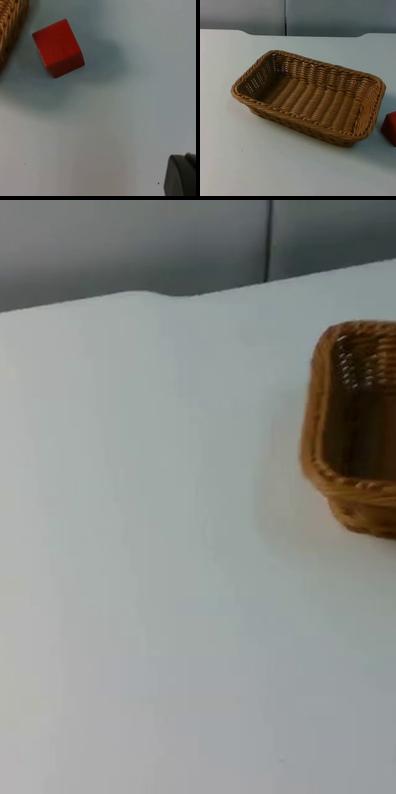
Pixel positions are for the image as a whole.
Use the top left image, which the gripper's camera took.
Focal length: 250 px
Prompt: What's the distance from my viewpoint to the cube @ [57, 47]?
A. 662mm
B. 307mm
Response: B. 307mm

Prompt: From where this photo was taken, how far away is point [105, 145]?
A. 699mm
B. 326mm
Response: B. 326mm

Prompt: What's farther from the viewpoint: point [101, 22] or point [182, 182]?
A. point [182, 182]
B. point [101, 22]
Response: B. point [101, 22]

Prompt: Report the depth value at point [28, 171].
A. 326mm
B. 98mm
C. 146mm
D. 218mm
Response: A. 326mm

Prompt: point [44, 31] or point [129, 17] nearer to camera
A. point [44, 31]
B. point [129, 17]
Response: A. point [44, 31]

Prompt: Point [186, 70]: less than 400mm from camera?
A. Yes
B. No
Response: A. Yes

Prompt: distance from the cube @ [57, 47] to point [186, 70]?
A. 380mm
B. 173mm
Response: B. 173mm

